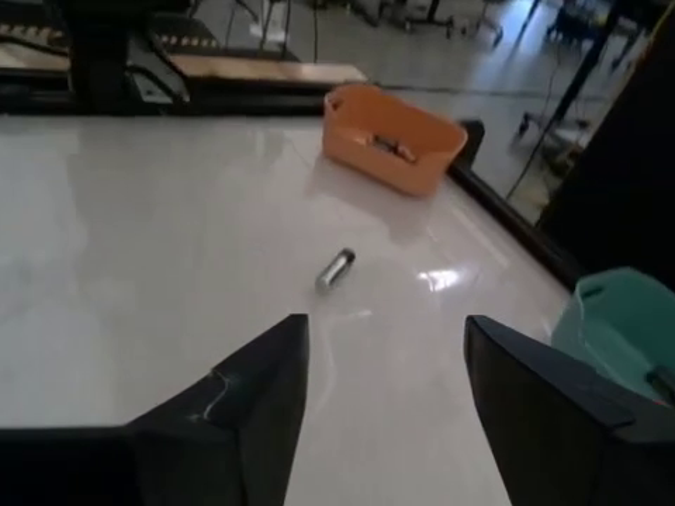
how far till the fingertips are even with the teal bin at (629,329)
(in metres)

0.248 metres

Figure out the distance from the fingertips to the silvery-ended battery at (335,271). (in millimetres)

257 millimetres

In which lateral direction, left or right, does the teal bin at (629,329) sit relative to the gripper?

Right

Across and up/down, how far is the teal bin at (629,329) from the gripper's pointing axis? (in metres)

Right by 0.237 metres / down by 0.141 metres

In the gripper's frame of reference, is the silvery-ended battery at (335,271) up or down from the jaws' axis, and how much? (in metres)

Down by 0.085 metres

